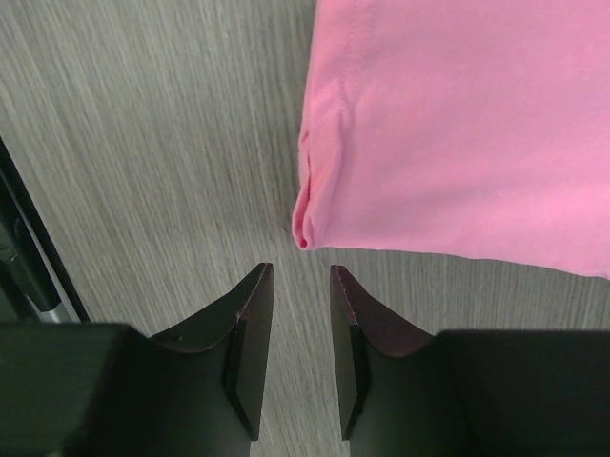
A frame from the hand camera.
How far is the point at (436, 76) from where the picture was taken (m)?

0.156 m.

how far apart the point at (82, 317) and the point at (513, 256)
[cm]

24.2 cm.

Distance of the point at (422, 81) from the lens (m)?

0.157 m.

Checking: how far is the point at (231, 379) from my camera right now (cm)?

6.9 cm.

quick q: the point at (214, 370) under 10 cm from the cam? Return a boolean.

True

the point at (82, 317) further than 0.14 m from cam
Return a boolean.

True

